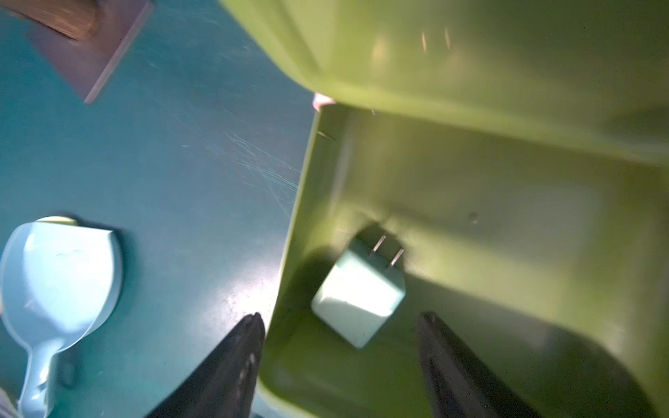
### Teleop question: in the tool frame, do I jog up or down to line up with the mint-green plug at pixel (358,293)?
Down

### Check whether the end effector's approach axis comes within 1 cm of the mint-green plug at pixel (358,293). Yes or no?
No

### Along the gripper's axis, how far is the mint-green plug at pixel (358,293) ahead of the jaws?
4.5 cm

